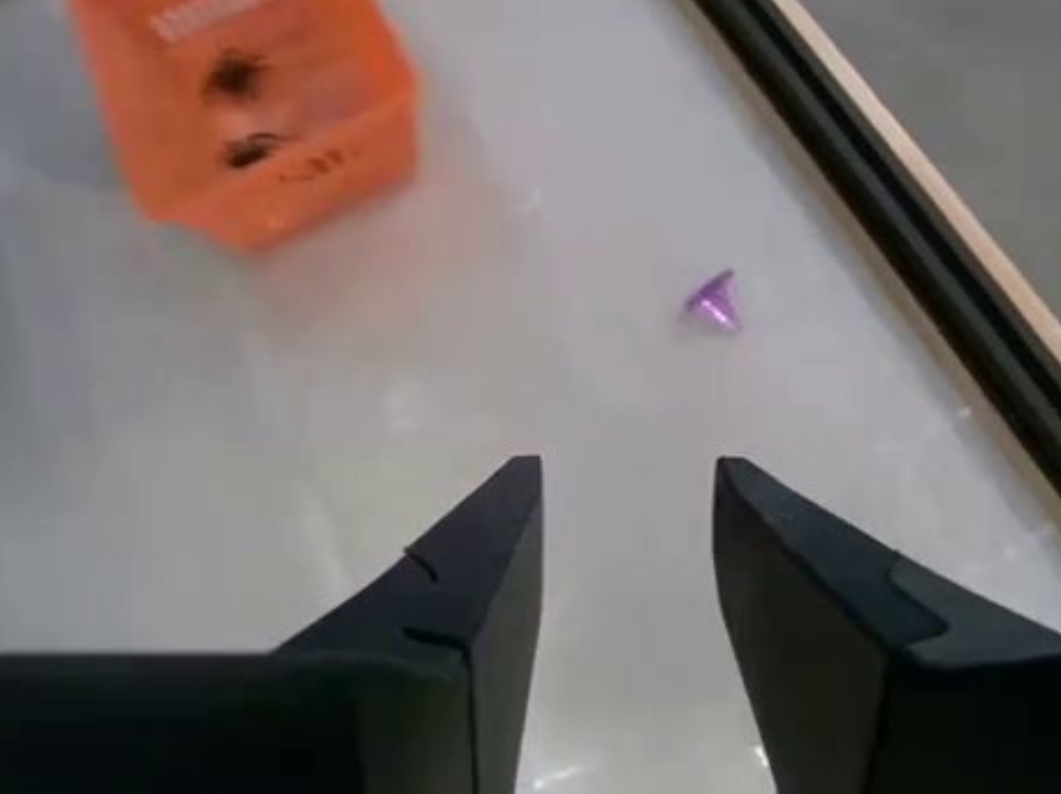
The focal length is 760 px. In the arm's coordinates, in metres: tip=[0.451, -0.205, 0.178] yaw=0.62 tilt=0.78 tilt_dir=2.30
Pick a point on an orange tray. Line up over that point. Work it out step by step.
Orange tray: at (244, 56)
Where the gripper would land: (655, 620)
Error right in the picture ≈ -0.185 m
Error up in the picture ≈ 0.257 m
Picture right, in the arm's axes = (cos(yaw), sin(yaw)) = (cos(0.62), sin(0.62)) = (0.814, 0.581)
Picture up, in the arm's axes = (-sin(yaw), cos(yaw)) = (-0.581, 0.814)
Move = error right × picture right + error up × picture up = -0.185 × (0.814, 0.581) + 0.257 × (-0.581, 0.814) = (-0.300, 0.102) m
Goal = tip + move = (0.451, -0.205) + (-0.300, 0.102) = (0.151, -0.103) m
Length of the move = √((-0.300)² + 0.102²) = 0.317 m
Lined up to begin with (within 0.02 m)? 0.317 ≥ 0.02, so no
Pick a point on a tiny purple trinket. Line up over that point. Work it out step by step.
Tiny purple trinket: at (712, 306)
Where the gripper would land: (655, 620)
Error right in the picture ≈ 0.028 m
Error up in the picture ≈ 0.118 m
Picture right, in the arm's axes = (cos(yaw), sin(yaw)) = (cos(0.62), sin(0.62)) = (0.814, 0.581)
Picture up, in the arm's axes = (-sin(yaw), cos(yaw)) = (-0.581, 0.814)
Move = error right × picture right + error up × picture up = 0.028 × (0.814, 0.581) + 0.118 × (-0.581, 0.814) = (-0.046, 0.112) m
Goal = tip + move = (0.451, -0.205) + (-0.046, 0.112) = (0.405, -0.093) m
Length of the move = √((-0.046)² + 0.112²) = 0.121 m
Lined up to begin with (within 0.02 m)? 0.121 ≥ 0.02, so no
